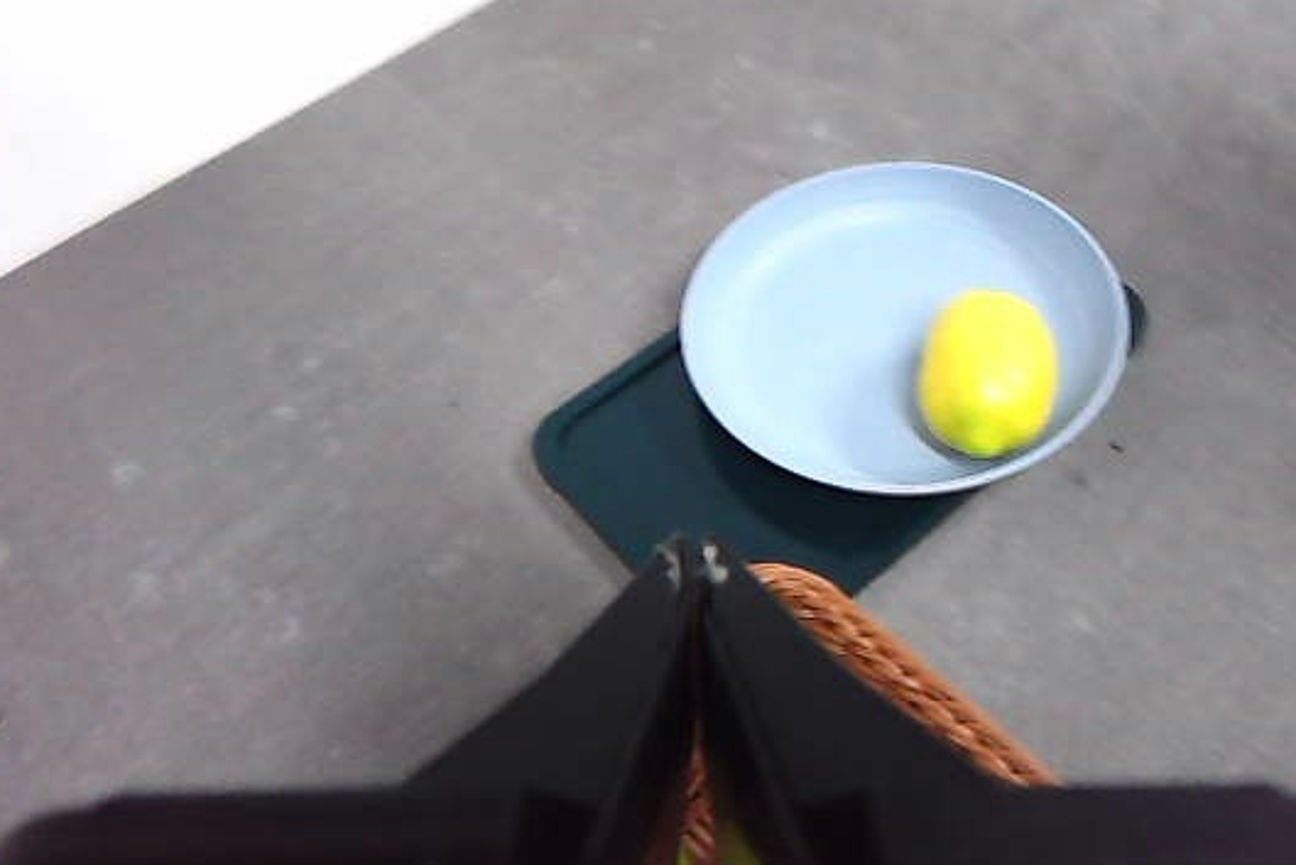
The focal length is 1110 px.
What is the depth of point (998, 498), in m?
0.483
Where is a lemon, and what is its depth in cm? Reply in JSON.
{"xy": [988, 358], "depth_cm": 45.6}
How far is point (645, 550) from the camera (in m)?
0.483
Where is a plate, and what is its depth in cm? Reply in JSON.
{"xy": [819, 287], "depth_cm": 56.8}
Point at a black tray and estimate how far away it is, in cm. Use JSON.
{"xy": [635, 452], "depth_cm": 51.8}
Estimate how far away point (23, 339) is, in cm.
62.9
